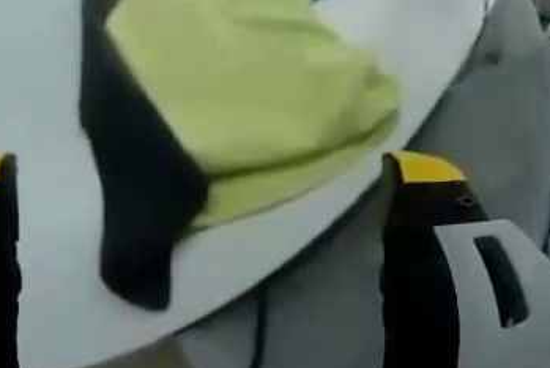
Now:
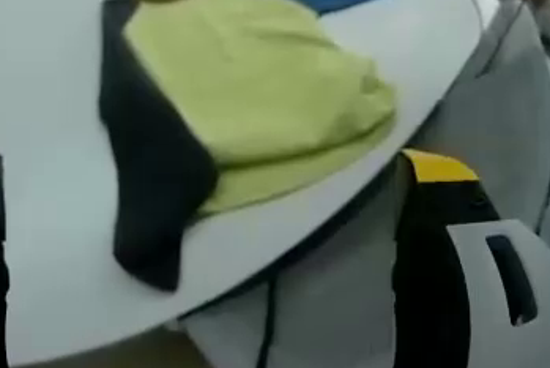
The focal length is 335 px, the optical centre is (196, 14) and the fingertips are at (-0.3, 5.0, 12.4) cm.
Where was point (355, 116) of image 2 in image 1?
[355, 114]
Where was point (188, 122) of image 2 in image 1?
[174, 127]
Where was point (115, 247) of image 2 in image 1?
[101, 266]
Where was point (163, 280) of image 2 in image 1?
[152, 299]
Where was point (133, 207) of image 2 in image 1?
[118, 223]
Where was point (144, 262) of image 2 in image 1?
[131, 283]
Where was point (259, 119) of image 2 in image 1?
[251, 120]
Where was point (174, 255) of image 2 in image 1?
[163, 272]
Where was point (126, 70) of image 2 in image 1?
[108, 68]
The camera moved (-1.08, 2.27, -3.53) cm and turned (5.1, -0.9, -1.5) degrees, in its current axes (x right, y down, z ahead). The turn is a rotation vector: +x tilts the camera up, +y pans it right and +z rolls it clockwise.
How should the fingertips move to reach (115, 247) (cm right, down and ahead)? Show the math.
In image 1: (101, 266)
Lens distortion: too large to triangulate
Depth by eye ≈ 21.1 cm
Right of the camera ≈ -6.4 cm
Down from the camera ≈ 18.2 cm
From the fingertips = (right, down, depth) − fingertips = (-6.4, 18.2, 21.1) − (-0.3, 5.0, 12.4) = (-6.1, 13.2, 8.7) cm
Would the fingertips close on that exact spot? no
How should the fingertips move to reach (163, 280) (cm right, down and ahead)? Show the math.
In image 1: (152, 299)
Lens distortion: too large to triangulate
Depth by eye ≈ 20.4 cm
Right of the camera ≈ -2.7 cm
Down from the camera ≈ 21.1 cm
From the fingertips = (right, down, depth) − fingertips = (-2.7, 21.1, 20.4) − (-0.3, 5.0, 12.4) = (-2.4, 16.1, 8.0) cm
Would the fingertips close on that exact spot? no
